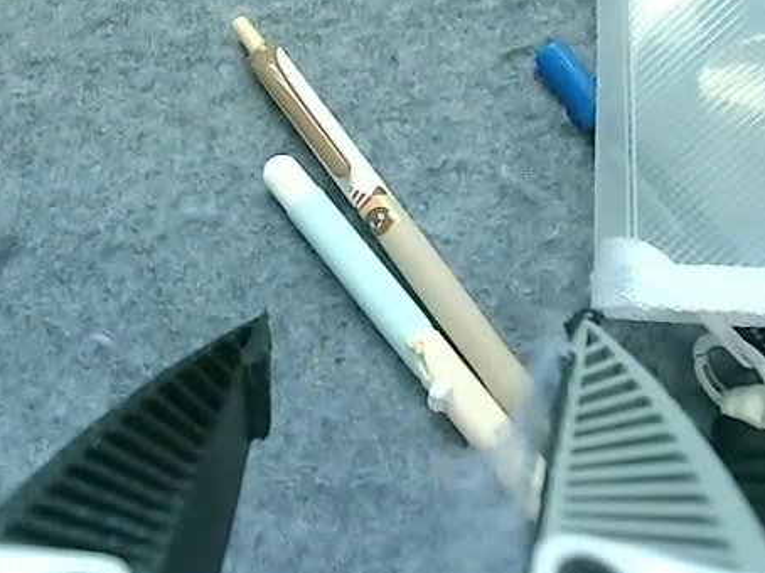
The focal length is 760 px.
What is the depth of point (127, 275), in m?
0.224
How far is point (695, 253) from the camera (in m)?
0.197
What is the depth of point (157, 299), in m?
0.222
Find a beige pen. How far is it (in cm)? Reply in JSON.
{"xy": [401, 238], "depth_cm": 20.3}
